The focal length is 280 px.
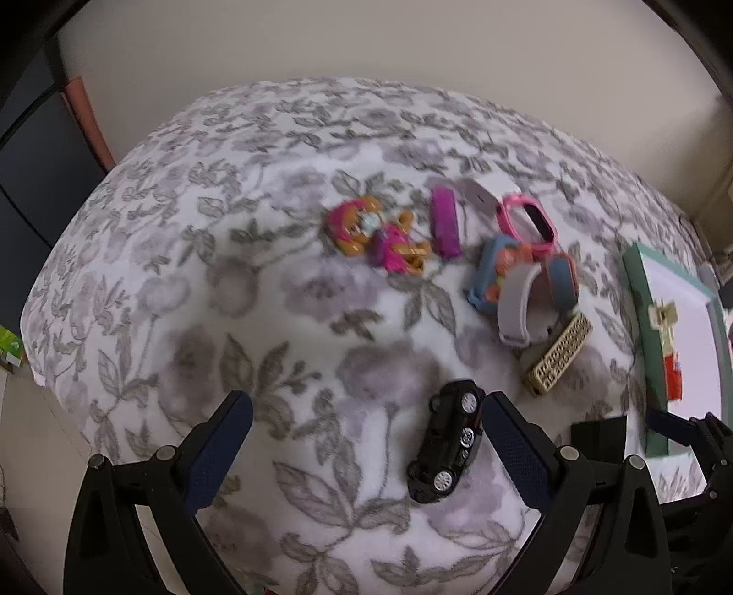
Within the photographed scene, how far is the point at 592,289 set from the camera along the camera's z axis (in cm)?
20.1

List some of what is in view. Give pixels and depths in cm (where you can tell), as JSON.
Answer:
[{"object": "black toy car", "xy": [451, 441], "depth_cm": 12.9}, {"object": "green-rimmed white tray", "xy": [647, 337]}, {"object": "pink-framed toy", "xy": [526, 224], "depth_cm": 23.1}, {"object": "purple bar", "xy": [445, 222], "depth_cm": 21.7}, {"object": "cloth-covered table", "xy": [228, 284], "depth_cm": 20.3}, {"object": "grey strap", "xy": [515, 306], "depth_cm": 15.5}]

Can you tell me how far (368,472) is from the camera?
0.15m

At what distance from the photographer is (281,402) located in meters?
0.17

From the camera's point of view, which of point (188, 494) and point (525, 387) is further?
point (525, 387)

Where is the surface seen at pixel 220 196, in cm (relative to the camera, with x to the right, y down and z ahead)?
(-15.5, -12.7, 25.2)

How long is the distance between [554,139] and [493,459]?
1.598 feet

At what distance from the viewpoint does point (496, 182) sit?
22.0cm

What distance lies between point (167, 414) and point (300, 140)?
0.33 metres

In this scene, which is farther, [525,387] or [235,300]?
[235,300]

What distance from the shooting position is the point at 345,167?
262 mm

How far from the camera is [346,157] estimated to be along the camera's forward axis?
0.866 ft

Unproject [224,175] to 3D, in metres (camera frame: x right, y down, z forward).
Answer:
(-0.164, -0.161, 0.268)

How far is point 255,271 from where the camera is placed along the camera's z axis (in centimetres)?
20.8

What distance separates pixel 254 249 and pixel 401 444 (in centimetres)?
18.6

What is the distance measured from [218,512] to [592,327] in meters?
0.30

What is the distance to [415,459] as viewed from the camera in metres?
0.15

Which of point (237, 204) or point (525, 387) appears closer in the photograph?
point (525, 387)
